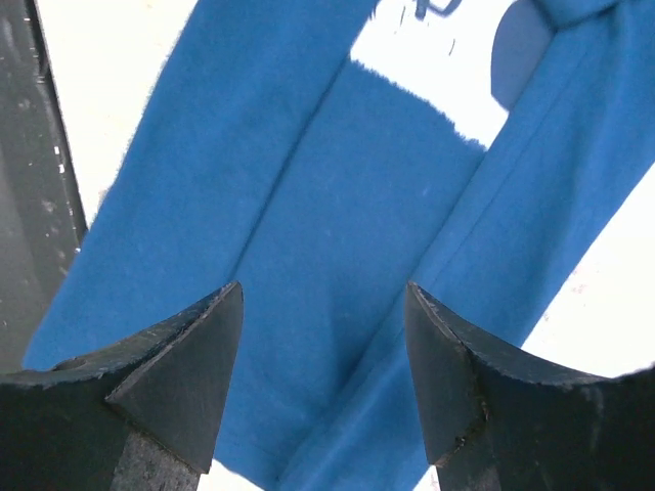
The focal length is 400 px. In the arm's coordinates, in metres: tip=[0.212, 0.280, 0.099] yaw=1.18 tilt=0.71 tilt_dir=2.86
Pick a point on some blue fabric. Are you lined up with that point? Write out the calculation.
Blue fabric: pixel (285, 173)
Spot straight below the gripper: (342, 250)
Gap right in the image ≈ -0.034 m
Gap up in the image ≈ 0.045 m
Image right, in the arm's axes = (cos(yaw), sin(yaw)) = (cos(1.18), sin(1.18)) = (0.381, 0.925)
Image up, in the arm's axes = (-sin(yaw), cos(yaw)) = (-0.925, 0.381)
Move = gap right * image right + gap up * image up = -0.034 * (0.381, 0.925) + 0.045 * (-0.925, 0.381) = (-0.055, -0.014) m
Target = tip + move = (0.212, 0.280) + (-0.055, -0.014) = (0.157, 0.266) m
Length of the move = sqrt((-0.055)^2 + (-0.014)^2) = 0.057 m
Lined up (within 0.02 m)? 0.057 >= 0.02, so no
